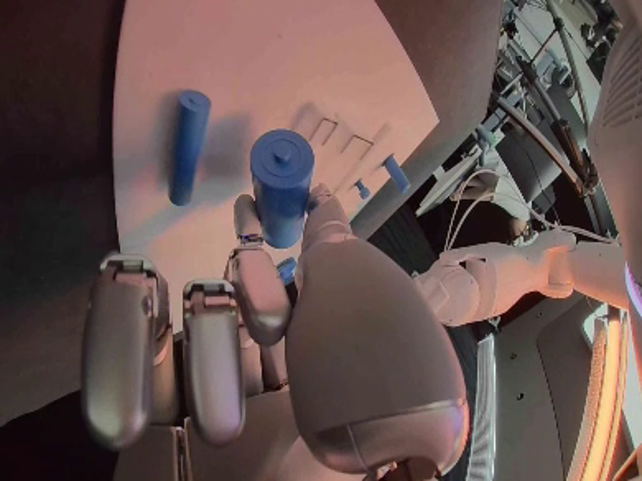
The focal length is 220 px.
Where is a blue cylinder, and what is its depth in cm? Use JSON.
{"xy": [195, 107], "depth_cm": 7.7}
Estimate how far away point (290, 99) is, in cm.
11.7
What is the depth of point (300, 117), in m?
0.132
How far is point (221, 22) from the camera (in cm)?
6.4
